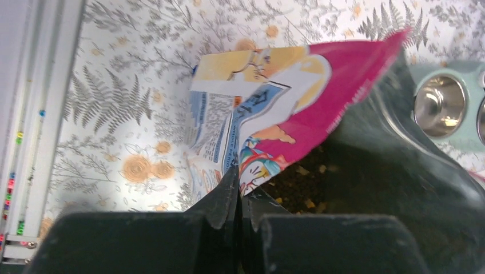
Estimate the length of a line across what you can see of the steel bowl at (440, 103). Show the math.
True size ≈ 11.7 cm
Edge pixels: (440, 75), (440, 137)
Apparent size = 137 - 75 = 62 px
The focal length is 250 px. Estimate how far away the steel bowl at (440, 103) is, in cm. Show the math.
Distance from the camera = focal length * true size / apparent size = 250 * 11.7 / 62 = 47.2 cm
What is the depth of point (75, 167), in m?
0.380
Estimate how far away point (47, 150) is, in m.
0.373
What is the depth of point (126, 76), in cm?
37.7
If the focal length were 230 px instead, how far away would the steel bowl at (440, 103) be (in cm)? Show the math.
Distance from the camera = focal length * true size / apparent size = 230 * 11.7 / 62 = 43.4 cm
